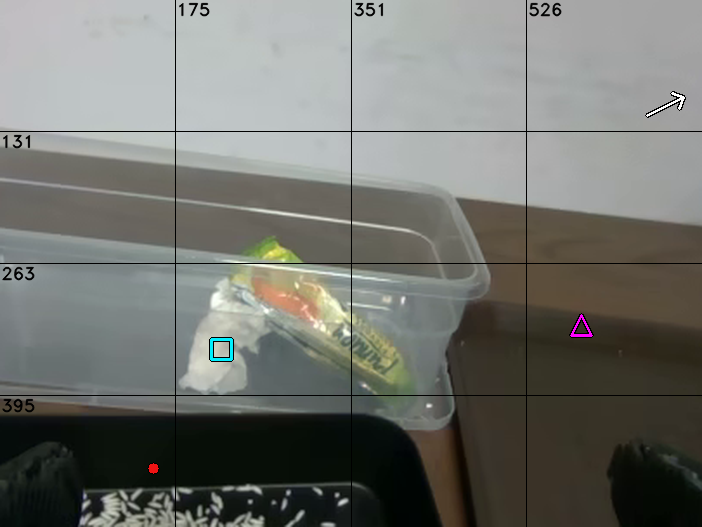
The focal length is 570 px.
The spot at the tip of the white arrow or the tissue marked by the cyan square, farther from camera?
the spot at the tip of the white arrow
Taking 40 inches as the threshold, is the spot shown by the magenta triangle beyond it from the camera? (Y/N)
N
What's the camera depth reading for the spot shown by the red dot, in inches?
~10.2 inches
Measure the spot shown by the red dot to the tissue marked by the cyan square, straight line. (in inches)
~2.6 inches
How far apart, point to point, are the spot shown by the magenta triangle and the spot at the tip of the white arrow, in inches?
~12.2 inches
